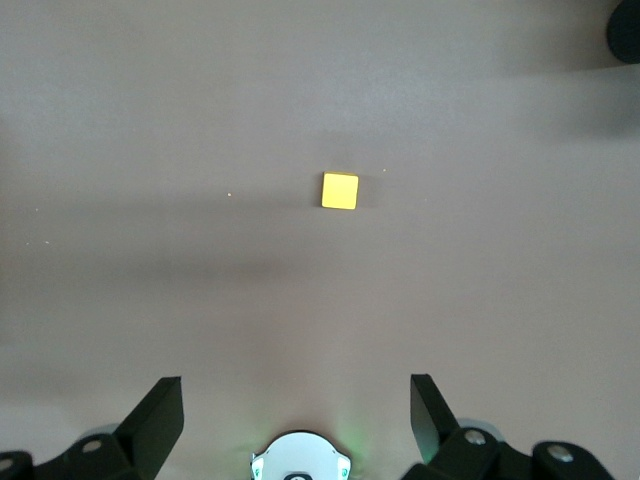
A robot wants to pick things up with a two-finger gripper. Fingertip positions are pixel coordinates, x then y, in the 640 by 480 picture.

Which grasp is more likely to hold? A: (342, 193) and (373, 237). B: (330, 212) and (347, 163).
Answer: B

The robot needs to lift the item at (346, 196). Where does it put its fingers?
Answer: [[316, 186], [361, 191]]

